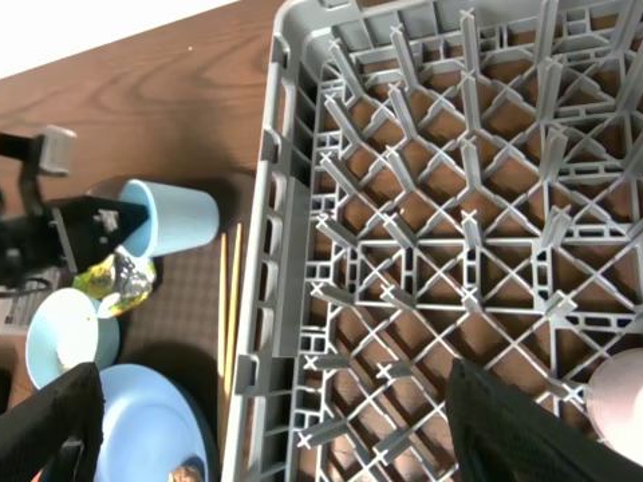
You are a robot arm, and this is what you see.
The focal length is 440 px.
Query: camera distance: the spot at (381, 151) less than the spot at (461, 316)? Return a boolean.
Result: False
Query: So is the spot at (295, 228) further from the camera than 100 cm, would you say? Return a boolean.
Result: False
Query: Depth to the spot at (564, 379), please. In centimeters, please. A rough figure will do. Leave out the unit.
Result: 32
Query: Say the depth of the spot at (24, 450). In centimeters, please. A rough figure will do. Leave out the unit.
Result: 7
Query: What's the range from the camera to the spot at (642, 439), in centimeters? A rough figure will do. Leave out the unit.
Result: 23
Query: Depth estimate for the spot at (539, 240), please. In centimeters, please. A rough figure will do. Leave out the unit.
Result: 35
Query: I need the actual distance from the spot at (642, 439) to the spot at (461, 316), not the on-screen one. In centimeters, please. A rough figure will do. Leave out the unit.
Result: 14
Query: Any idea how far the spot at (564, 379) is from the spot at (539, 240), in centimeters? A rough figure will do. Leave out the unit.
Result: 10
